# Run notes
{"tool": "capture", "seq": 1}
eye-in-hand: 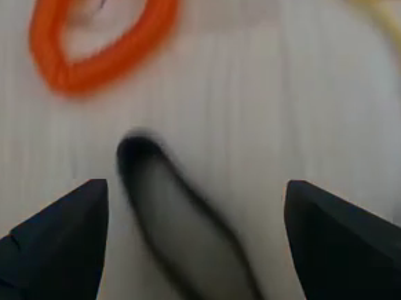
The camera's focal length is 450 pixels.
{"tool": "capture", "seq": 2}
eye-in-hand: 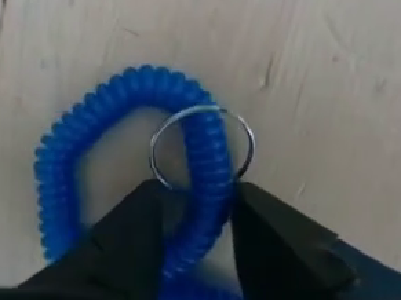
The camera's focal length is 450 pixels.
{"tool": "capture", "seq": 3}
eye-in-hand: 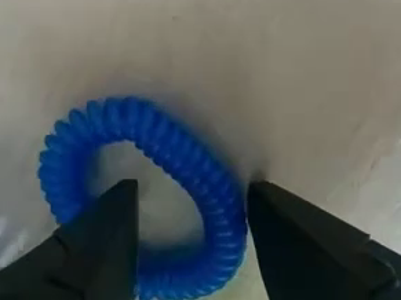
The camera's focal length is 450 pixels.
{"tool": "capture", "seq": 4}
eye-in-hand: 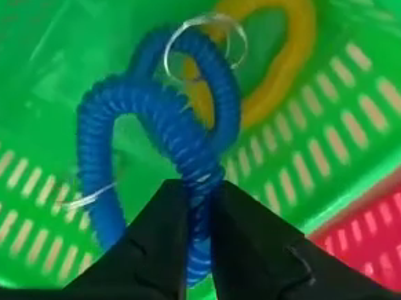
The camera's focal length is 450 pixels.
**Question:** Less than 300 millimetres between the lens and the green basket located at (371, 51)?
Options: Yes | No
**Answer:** Yes

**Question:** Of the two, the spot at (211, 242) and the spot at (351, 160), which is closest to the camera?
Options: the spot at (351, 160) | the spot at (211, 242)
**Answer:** the spot at (211, 242)

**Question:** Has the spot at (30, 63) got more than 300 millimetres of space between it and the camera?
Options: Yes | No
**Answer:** No

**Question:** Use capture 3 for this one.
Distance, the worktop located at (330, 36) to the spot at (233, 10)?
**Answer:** 18 millimetres

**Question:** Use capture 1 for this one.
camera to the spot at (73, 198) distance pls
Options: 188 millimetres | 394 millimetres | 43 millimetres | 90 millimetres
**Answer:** 90 millimetres

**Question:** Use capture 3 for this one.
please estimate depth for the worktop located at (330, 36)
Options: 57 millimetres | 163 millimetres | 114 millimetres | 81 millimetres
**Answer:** 81 millimetres

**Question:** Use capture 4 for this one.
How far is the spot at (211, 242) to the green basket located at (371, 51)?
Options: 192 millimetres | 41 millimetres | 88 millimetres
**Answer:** 88 millimetres

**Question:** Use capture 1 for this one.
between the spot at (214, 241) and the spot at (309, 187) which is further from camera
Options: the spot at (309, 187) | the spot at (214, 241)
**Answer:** the spot at (214, 241)

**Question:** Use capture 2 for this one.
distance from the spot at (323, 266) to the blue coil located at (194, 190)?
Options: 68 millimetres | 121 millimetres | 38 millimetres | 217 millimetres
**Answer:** 38 millimetres

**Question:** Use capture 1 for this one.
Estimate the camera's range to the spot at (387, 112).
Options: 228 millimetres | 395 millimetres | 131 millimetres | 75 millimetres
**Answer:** 131 millimetres

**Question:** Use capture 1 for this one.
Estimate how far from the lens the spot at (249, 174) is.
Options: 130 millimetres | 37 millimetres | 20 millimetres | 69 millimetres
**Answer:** 130 millimetres

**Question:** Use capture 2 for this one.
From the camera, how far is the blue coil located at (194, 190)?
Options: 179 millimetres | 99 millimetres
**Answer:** 99 millimetres

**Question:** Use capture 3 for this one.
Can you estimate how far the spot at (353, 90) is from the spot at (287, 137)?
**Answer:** 15 millimetres

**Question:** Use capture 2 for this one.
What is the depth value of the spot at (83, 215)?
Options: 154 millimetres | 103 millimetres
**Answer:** 103 millimetres

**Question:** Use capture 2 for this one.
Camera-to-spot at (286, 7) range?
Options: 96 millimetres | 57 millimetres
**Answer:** 96 millimetres

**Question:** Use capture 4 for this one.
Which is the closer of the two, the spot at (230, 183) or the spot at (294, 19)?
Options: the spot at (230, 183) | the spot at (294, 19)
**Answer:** the spot at (230, 183)

